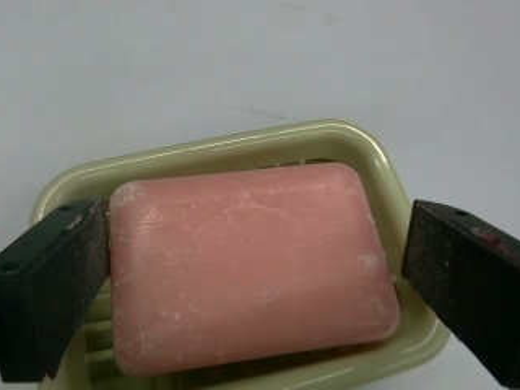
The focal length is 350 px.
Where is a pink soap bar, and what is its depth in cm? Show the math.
Position in the image: (251, 277)
Edges: (112, 282), (379, 242)
Size in pixels = sqrt((379 - 112)^2 + (282 - 242)^2) = 270 px
Actual size: about 7.3 cm
Depth = focal length * actual size / size in pixels = 350 * 7.3 / 270 = 9.5 cm
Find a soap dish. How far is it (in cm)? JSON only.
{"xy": [320, 142], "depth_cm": 12.6}
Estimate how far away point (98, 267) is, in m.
0.085
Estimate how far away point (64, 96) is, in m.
0.163
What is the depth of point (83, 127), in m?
0.158
